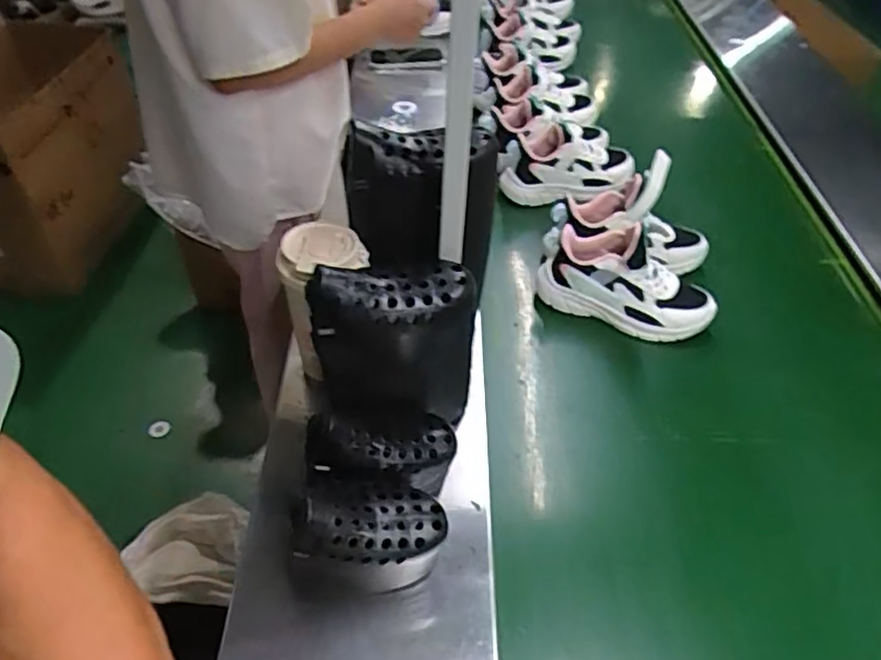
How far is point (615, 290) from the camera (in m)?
0.83
